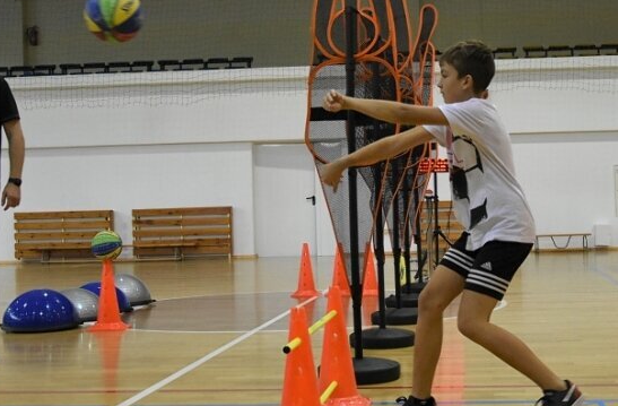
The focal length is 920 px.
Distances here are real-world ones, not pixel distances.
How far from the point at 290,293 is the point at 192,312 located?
2000mm

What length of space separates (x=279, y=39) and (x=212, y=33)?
1.63 m

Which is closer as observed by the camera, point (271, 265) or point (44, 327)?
point (44, 327)

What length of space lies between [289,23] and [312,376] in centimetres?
1894

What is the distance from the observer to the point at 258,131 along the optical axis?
63.1ft

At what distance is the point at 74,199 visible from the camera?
786 inches

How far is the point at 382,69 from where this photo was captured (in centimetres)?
593

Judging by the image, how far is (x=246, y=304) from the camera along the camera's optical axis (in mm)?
9471

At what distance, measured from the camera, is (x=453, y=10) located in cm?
2148

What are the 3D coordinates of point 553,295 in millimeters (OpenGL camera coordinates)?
(2534, -963, -9440)

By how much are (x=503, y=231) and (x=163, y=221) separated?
16.4 m

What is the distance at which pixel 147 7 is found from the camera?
22.5 metres

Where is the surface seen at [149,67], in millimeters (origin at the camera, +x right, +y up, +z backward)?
(-3446, 2939, -20116)

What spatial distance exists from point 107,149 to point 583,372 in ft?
52.8

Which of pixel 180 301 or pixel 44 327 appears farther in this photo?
pixel 180 301

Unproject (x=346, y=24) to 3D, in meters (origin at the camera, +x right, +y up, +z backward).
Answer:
(0.21, 0.98, -5.06)

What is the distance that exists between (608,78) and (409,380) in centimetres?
1483

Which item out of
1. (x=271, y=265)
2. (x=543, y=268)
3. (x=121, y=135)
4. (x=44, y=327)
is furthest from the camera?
(x=121, y=135)

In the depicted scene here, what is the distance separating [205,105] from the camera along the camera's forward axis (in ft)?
63.7

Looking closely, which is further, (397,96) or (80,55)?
(80,55)

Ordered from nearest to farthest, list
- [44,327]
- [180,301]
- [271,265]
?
[44,327] → [180,301] → [271,265]

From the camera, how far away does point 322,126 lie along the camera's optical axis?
5705 mm

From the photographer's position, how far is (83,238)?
19.6 m
